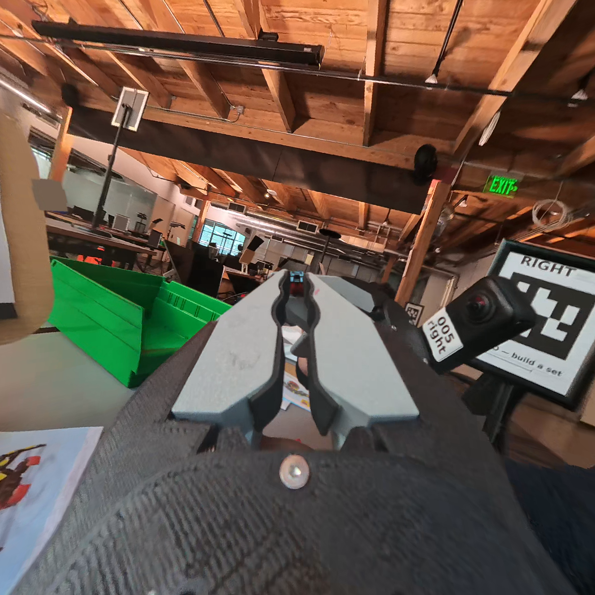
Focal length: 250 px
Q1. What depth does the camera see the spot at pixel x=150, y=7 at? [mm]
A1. Looks like 2736 mm.

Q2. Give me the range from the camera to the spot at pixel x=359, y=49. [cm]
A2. Looks like 263.4 cm.

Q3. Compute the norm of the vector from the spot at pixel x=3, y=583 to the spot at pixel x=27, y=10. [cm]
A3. The distance is about 637.7 cm.

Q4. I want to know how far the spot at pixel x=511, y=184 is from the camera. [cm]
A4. Its depth is about 320.7 cm.

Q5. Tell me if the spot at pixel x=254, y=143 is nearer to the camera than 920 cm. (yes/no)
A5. Yes

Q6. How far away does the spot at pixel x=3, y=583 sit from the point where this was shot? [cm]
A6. The camera is 11.8 cm from the spot at pixel x=3, y=583.

